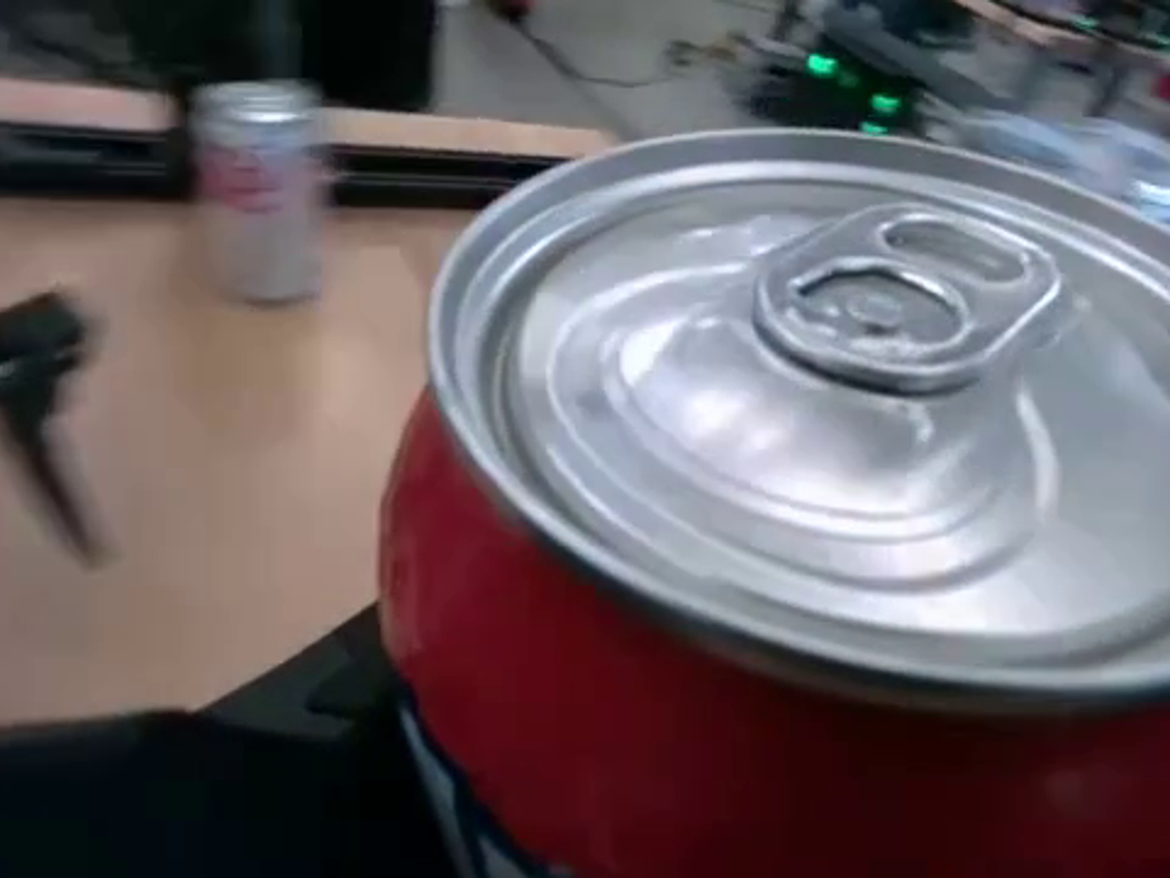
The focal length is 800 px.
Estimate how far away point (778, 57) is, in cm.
372.6
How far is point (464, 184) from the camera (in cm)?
68.3
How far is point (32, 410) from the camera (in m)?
0.30
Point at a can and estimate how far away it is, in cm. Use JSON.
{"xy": [259, 120], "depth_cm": 45.6}
